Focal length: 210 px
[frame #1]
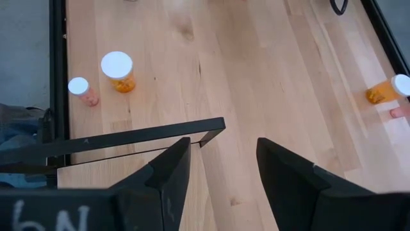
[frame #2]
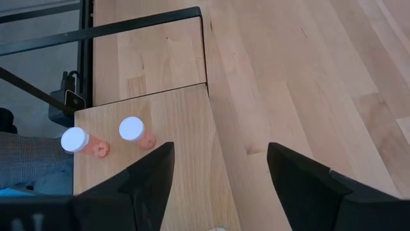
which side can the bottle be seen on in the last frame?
Left
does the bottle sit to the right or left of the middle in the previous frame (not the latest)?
Left
